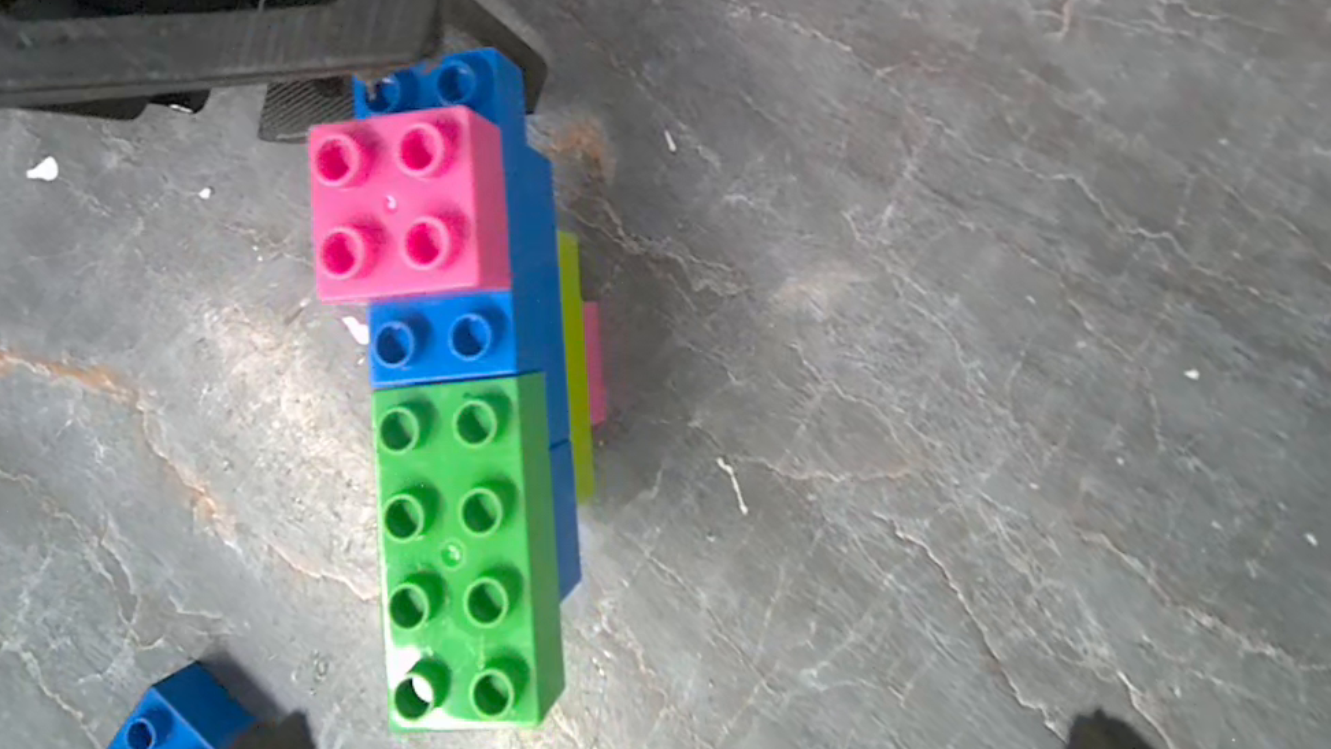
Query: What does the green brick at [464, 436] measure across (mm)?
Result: About 34 mm.
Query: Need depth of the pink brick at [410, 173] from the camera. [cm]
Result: About 16.5 cm.
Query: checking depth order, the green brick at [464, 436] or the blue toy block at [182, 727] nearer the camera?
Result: The green brick.
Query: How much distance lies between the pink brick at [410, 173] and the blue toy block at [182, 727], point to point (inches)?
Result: About 7.1 in.
